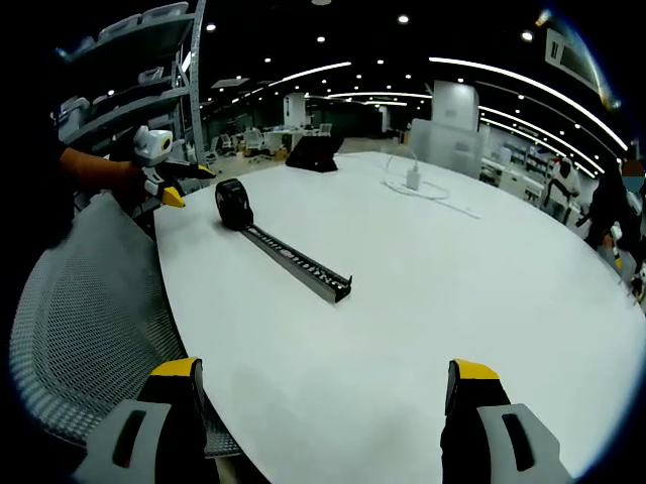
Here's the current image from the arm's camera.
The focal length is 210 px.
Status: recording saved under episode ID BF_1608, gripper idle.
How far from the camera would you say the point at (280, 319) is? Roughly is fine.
About 0.21 meters from the camera.
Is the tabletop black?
No, it's white.
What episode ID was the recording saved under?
BF_1608
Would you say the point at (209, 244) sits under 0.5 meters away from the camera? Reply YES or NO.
YES.
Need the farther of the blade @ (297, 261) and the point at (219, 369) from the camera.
My answer is the blade @ (297, 261).
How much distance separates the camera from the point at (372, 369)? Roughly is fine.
Close to 0.16 meters.
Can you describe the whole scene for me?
A black tape measure lies on a white table with its dark, marked blade pulled out. Gripper fingers with yellow tips show at the bottom edge, and another robotic gripper is at the left. Behind the table is a large, dim office with rows of ceiling lights, shelves and chairs.
